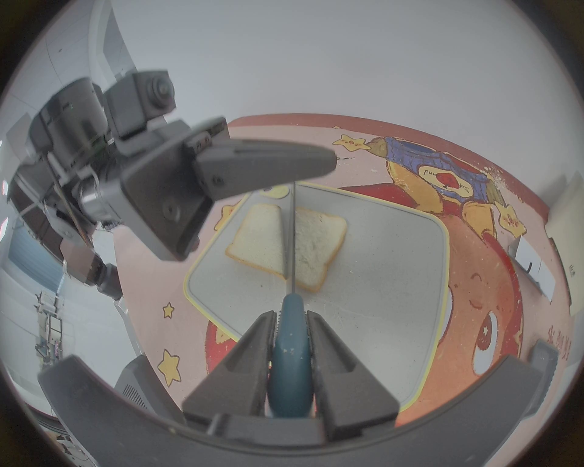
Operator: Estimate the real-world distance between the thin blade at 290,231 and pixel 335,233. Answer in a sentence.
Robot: The distance separating the thin blade at 290,231 and pixel 335,233 is roughly 1.8 in.
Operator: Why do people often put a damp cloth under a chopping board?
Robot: It stops the board from sliding around while they cut.
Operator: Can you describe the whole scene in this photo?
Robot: A robot's wrist camera looks down on a table with a colourful cartoon design, where bread sits on a pale board with a yellowish rim. A gripper at the bottom holds a blue-handled tool, and another grey robot arm reaches in from the left. A plain pale wall is behind the table.
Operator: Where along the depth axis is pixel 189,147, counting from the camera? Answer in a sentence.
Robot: Relative to the camera, pixel 189,147 sits at a depth of 2.5 in.
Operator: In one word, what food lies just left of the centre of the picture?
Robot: Bread
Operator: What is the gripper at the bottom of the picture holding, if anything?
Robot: It is holding a long, thin tool by its blue handle.
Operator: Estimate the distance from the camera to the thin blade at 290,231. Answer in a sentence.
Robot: Along the camera's viewing axis, the thin blade at 290,231 is 6.5 in out.
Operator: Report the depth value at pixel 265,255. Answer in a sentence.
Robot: Pixel 265,255 lies at roughly 6.0 in from the camera.
